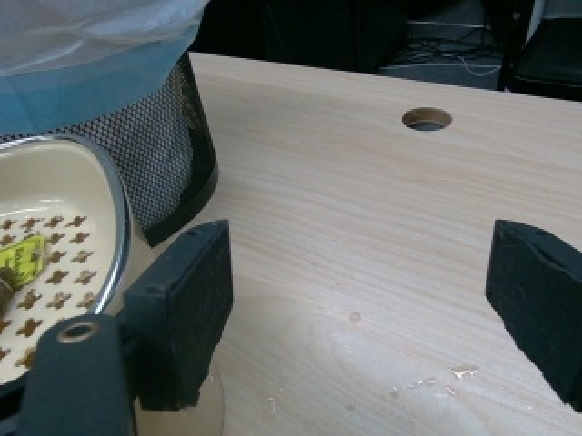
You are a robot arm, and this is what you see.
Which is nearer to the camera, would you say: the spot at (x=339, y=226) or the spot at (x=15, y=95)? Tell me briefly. The closer one is the spot at (x=15, y=95).
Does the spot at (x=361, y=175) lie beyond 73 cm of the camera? No
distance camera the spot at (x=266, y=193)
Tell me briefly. Maybe 34.3 cm.
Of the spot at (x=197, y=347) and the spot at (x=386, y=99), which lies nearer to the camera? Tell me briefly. The nearer one is the spot at (x=197, y=347).
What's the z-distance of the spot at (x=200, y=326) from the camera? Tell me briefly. It's 7.9 cm away.
